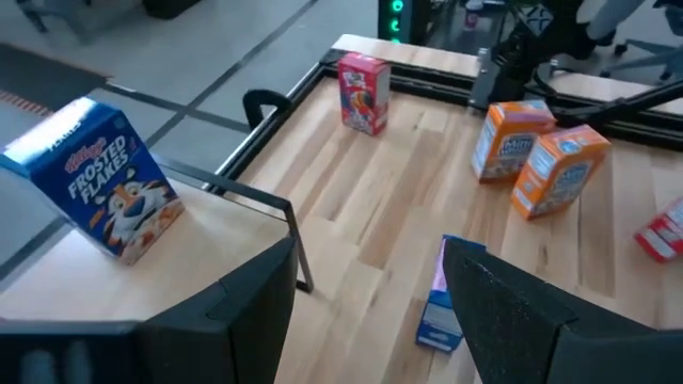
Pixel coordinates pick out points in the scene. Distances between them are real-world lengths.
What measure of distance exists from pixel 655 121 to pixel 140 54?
3.170m

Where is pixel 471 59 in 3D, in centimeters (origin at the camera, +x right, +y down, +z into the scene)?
(27.8, -29.6, 75.0)

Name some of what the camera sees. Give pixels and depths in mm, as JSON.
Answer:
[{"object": "shelf", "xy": [213, 230], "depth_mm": 320}]

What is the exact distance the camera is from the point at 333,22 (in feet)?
9.441

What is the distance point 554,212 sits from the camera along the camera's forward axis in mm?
487

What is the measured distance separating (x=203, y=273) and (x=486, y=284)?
10.47 inches

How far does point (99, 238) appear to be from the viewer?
26.5 cm

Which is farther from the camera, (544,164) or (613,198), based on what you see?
(613,198)

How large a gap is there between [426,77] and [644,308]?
0.511 metres

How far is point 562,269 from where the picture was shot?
0.434 m

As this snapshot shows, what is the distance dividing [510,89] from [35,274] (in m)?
0.684

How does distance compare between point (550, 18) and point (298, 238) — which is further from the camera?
point (550, 18)

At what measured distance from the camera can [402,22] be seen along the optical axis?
200.5cm

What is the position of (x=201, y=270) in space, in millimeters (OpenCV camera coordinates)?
(-122, 65, 295)

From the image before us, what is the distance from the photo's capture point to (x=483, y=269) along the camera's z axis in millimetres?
82

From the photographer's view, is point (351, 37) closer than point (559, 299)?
No

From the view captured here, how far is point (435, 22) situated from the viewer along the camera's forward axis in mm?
2340

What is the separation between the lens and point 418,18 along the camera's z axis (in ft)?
6.639
